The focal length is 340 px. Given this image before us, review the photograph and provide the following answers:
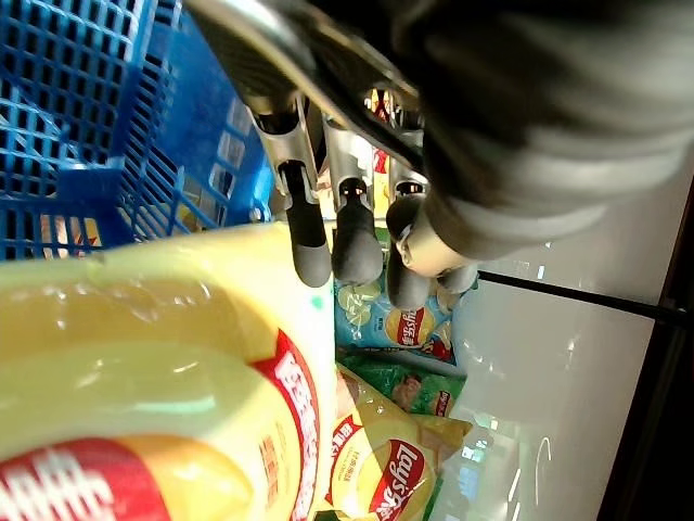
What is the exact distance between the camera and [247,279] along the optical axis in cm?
14.6

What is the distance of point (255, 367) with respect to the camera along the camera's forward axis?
0.444 feet

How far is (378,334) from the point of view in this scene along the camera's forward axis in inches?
18.25

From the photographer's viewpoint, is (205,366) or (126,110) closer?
(205,366)

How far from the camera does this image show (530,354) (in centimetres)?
47.1

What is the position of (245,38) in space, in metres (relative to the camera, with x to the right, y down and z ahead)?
(-0.022, -0.049, 0.069)

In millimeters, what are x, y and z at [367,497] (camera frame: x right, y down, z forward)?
(12, 216, 338)

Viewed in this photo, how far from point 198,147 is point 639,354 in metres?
0.535

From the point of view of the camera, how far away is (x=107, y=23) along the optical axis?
28.2 centimetres

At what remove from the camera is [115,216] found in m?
0.334

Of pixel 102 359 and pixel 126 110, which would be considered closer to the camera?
pixel 102 359

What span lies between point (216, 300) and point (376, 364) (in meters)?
0.377

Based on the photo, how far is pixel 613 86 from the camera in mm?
44

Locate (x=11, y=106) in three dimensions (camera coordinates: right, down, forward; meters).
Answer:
(-0.284, -0.143, 0.276)

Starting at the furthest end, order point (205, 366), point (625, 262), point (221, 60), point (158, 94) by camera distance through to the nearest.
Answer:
point (625, 262) → point (158, 94) → point (205, 366) → point (221, 60)

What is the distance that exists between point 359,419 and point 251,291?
0.906 feet

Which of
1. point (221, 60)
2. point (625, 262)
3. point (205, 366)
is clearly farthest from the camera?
point (625, 262)

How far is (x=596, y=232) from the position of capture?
1.450 feet

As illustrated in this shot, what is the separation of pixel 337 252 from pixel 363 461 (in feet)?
0.984

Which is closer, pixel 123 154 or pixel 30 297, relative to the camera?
pixel 30 297

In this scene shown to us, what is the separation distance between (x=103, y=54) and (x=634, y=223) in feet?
1.947

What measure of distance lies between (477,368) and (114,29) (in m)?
0.553

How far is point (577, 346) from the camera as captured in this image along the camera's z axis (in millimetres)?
451
